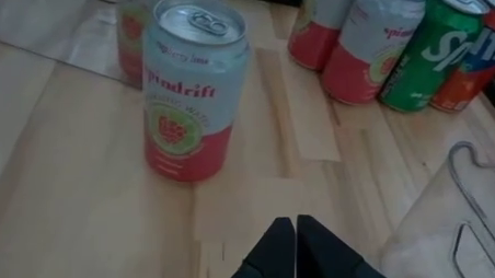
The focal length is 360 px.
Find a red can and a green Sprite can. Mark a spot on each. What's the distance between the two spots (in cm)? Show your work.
Red can: pixel (494, 37), depth ~ 35.3 cm
Green Sprite can: pixel (439, 42), depth ~ 34.0 cm
Offset in the image plane ~ 6.3 cm
Depth offset = 35.3 - 34.0 = 1.3 cm
Distance = sqrt(offset in the image plane**2 + depth offset**2) = sqrt(6.3**2 + 1.3**2) = 6.4 cm
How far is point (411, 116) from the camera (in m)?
0.41
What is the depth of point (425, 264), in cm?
28.1
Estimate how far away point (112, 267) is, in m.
0.23
